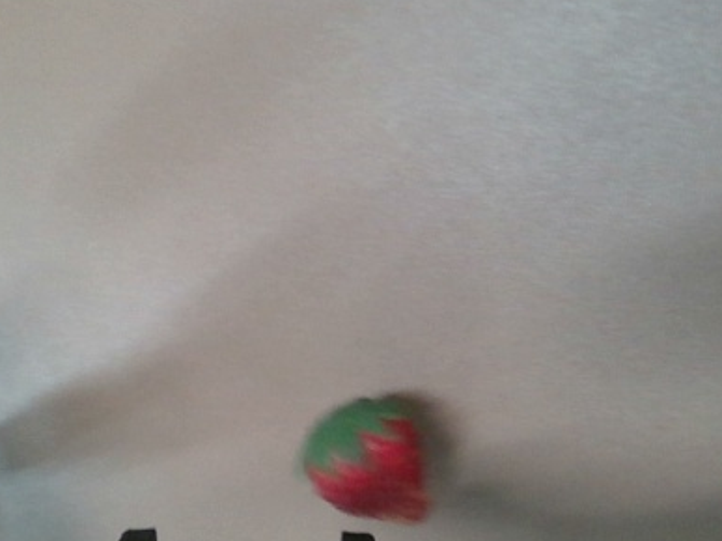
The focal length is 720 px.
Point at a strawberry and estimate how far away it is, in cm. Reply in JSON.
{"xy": [361, 457], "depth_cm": 19.5}
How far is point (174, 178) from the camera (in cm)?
22.7
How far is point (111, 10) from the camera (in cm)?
22.7
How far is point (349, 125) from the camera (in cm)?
18.9
